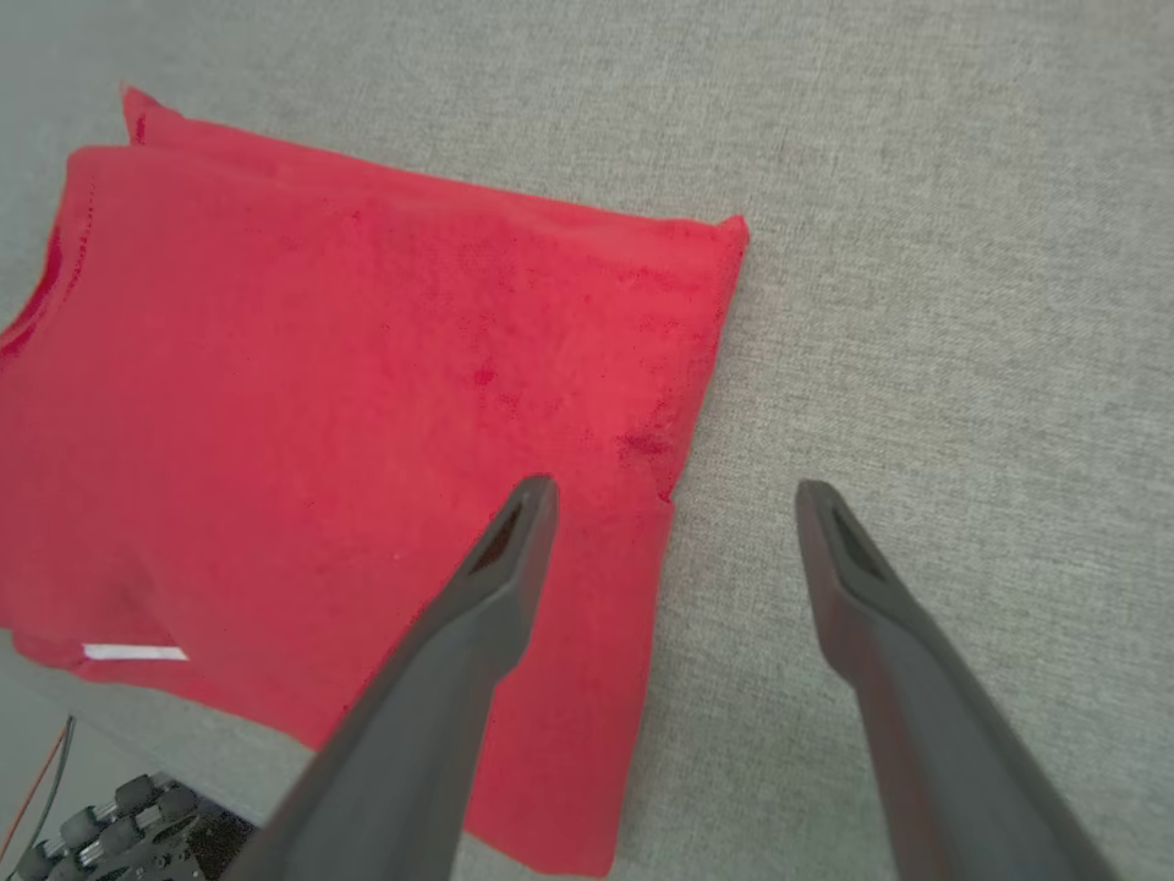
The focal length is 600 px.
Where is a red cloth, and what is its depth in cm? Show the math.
Position in the image: (330, 338)
Edge pixels: (262, 722), (382, 168)
Apparent span = sqrt((382 - 262)^2 + (722 - 168)^2) = 567 px
Physical span: about 16.0 cm
Distance from the camera = focal length * physical span / apparent span = 600 * 16.0 / 567 = 16.9 cm
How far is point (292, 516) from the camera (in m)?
0.151
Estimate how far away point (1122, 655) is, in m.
0.129
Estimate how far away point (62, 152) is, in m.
0.255
